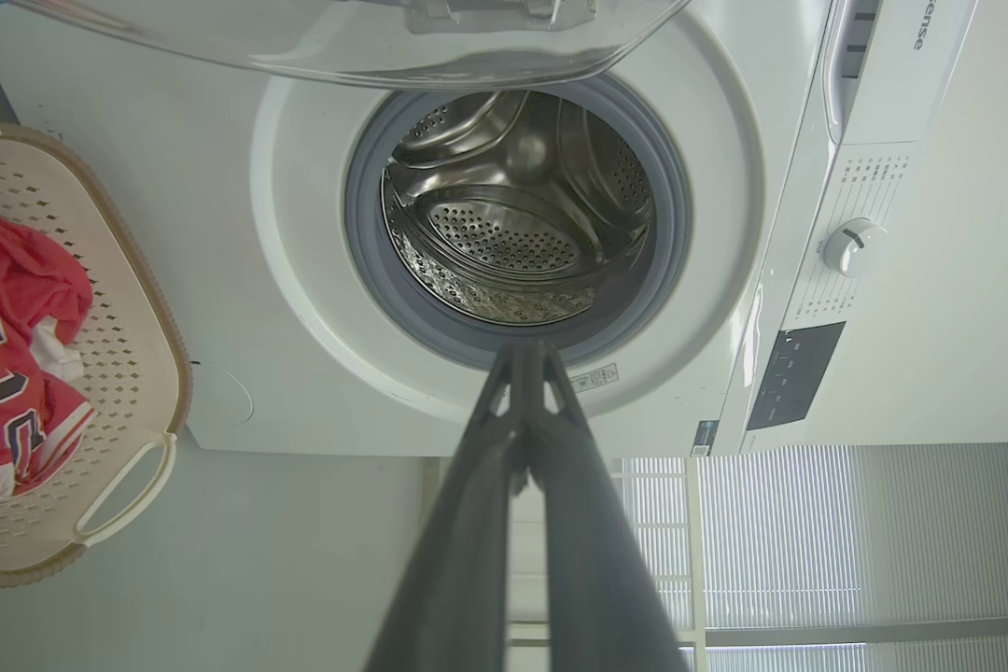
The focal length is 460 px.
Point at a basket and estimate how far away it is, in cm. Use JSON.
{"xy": [136, 376], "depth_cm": 45.4}
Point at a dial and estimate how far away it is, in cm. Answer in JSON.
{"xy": [854, 248], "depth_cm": 44.1}
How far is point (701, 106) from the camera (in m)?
0.396
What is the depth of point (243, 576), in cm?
75.6
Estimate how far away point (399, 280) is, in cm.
51.3
